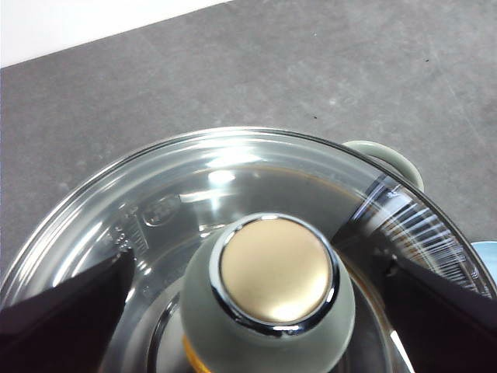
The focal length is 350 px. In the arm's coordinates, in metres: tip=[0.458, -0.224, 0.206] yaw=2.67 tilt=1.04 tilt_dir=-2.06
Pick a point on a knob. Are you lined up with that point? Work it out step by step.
Knob: pixel (272, 268)
Spot straight below the gripper: (254, 258)
Offset right in the picture ~ 0.006 m
Offset up in the picture ~ -0.006 m
Picture right, in the arm's axes = (cos(yaw), sin(yaw)) = (cos(2.67), sin(2.67)) = (-0.891, 0.454)
Picture up, in the arm's axes = (-sin(yaw), cos(yaw)) = (-0.454, -0.891)
Move = offset right * picture right + offset up * picture up = 0.006 * (-0.891, 0.454) + (-0.006) * (-0.454, -0.891) = (-0.003, 0.008) m
Goal = tip + move = (0.458, -0.224) + (-0.003, 0.008) = (0.455, -0.216) m
Distance to move = sqrt((-0.003)**2 + 0.008**2) = 0.009 m
Lined up (within 0.02 m)? 0.009 < 0.02, so yes
